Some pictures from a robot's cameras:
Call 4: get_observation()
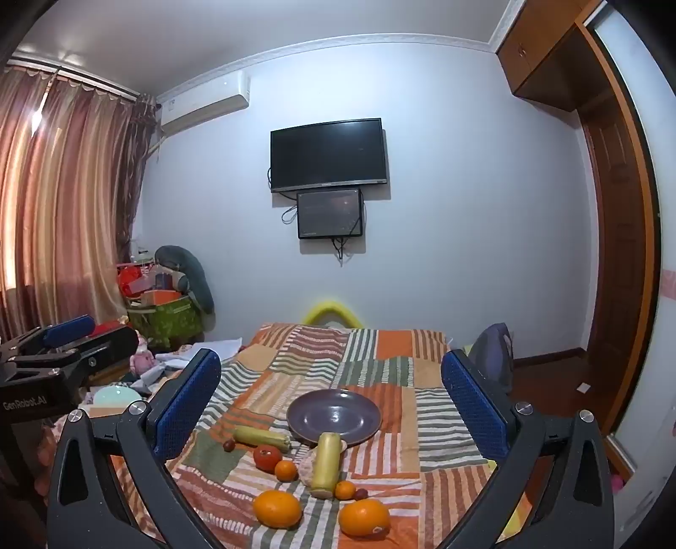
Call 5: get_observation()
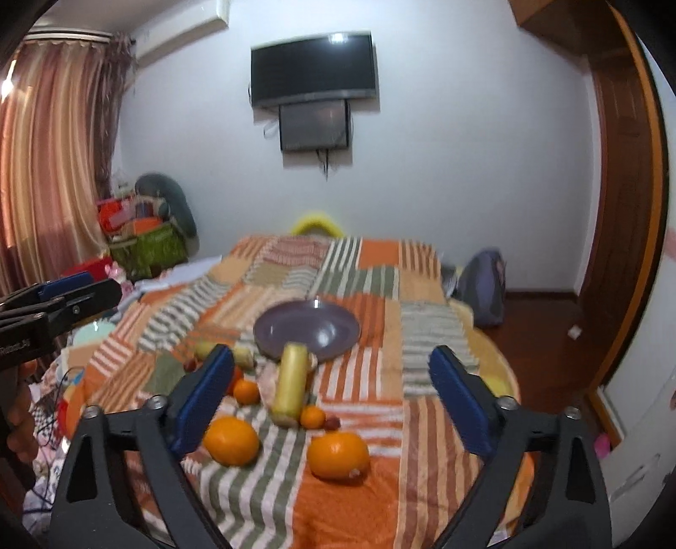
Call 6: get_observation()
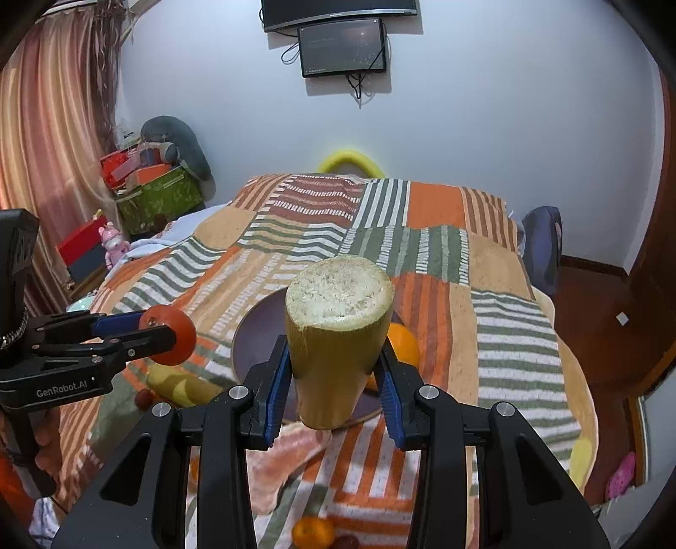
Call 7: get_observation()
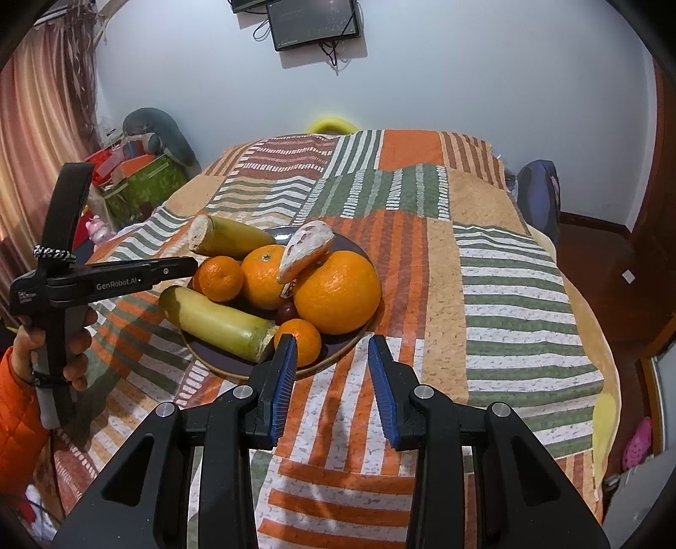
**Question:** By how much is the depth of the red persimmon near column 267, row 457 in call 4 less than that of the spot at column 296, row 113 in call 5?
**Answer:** 0.90 m

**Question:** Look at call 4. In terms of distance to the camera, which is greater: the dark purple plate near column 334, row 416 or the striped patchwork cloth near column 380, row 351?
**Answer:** the striped patchwork cloth

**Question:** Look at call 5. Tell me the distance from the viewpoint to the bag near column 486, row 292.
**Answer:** 1.29 m

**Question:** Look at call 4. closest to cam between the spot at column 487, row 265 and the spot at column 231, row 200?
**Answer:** the spot at column 487, row 265

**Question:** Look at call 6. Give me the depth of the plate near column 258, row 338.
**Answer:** 0.29 m

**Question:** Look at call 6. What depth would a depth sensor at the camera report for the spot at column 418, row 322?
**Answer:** 0.30 m

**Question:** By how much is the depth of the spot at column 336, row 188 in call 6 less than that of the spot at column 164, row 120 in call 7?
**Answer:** 0.52 m

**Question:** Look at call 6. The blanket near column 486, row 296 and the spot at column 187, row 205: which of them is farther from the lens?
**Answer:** the spot at column 187, row 205

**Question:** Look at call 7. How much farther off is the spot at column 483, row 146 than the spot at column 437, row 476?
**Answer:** 0.38 m

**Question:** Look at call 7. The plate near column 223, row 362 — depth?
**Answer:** 0.19 m

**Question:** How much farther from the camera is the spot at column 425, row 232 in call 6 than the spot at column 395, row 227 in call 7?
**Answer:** 0.13 m

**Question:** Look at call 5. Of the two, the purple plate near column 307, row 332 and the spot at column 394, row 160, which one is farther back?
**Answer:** the spot at column 394, row 160

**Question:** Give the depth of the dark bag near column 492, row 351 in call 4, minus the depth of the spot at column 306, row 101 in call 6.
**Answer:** 0.20 m

